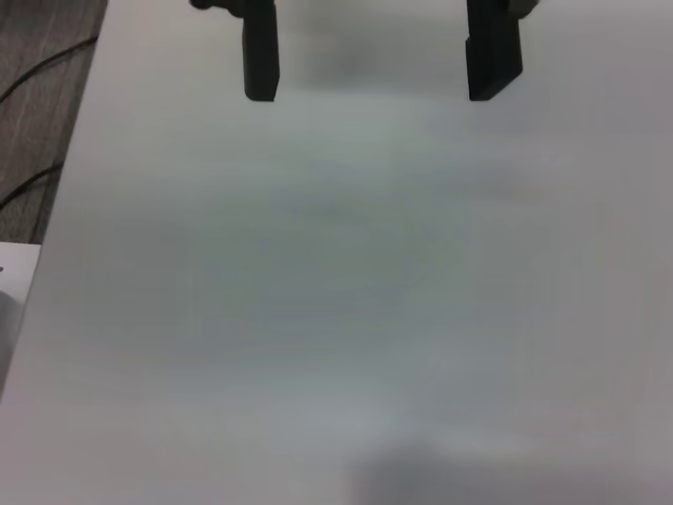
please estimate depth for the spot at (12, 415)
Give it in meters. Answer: Roughly 0.216 m from the viewpoint.
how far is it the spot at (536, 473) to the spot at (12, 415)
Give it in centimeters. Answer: Looks like 17.4 cm.
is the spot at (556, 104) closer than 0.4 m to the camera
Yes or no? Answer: Yes.
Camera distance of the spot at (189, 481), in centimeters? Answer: Around 20.7 cm.
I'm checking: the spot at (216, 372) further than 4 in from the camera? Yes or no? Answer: Yes.
